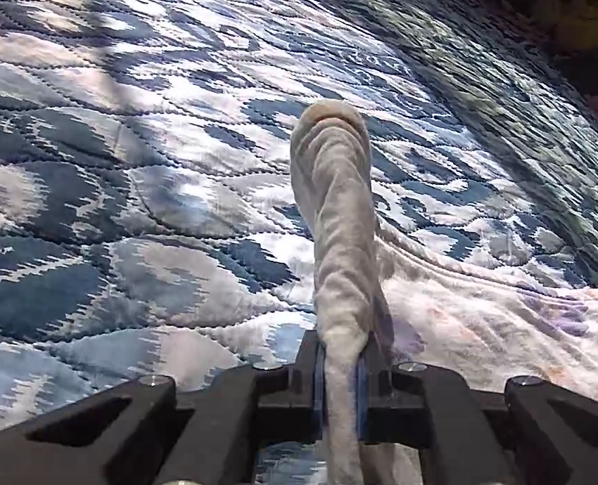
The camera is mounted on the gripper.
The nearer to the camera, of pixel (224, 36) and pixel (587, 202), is pixel (224, 36).
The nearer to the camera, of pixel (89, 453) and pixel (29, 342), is pixel (89, 453).
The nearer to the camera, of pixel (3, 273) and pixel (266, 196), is pixel (3, 273).
